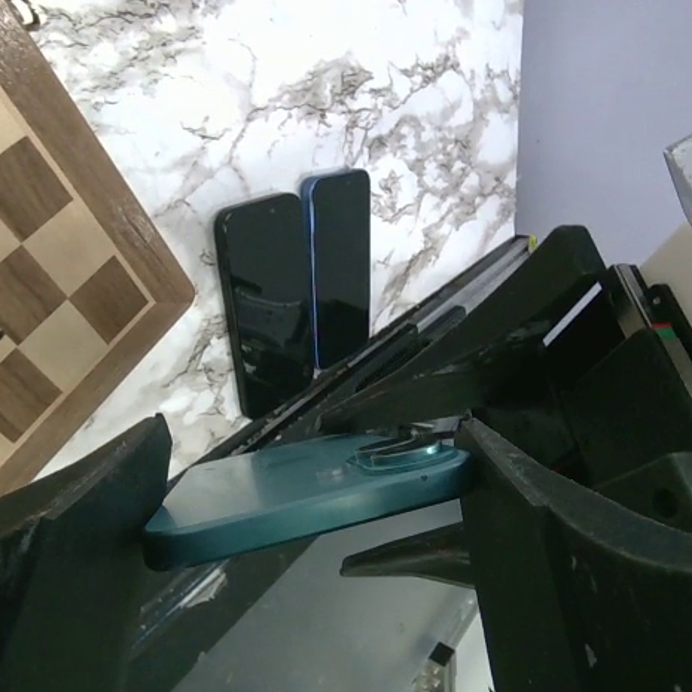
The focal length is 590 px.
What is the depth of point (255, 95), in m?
0.350
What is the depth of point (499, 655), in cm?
10.8
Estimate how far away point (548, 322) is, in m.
0.194
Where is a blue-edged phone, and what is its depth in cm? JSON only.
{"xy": [253, 500], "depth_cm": 11.8}
